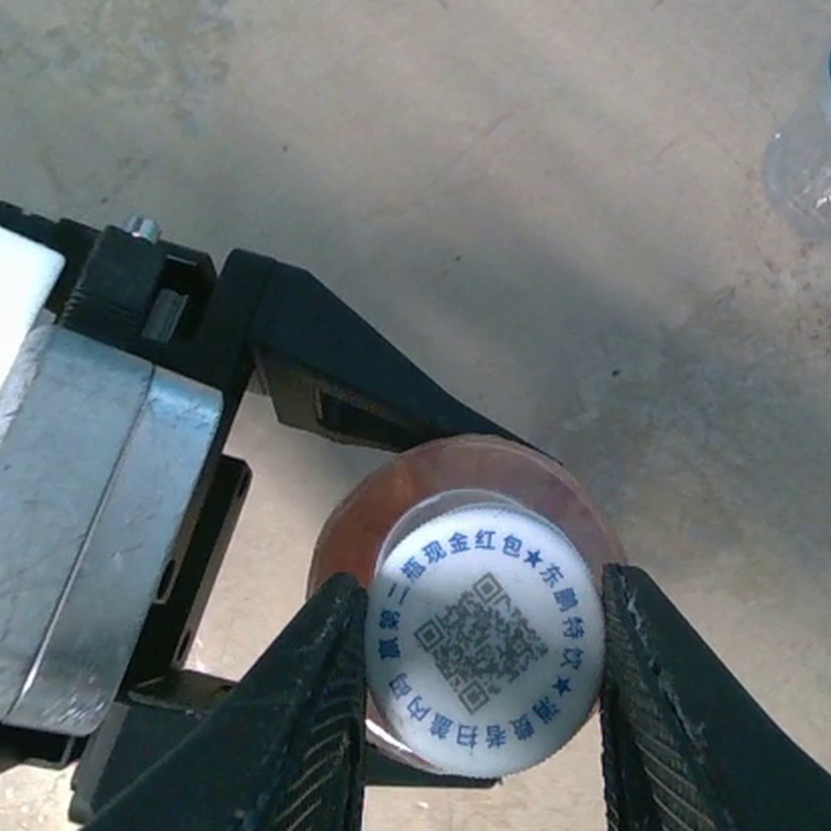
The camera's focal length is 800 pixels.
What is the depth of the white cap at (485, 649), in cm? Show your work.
Physical size ≈ 3.0 cm
Opposite edges: (485, 504), (485, 775)
Size in the image = 775 - 504 = 271 px
Depth = focal length * physical size / size in the image = 800 * 3.0 / 271 = 8.9 cm
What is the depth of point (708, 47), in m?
0.37
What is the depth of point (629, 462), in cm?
30.3
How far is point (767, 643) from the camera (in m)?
0.28
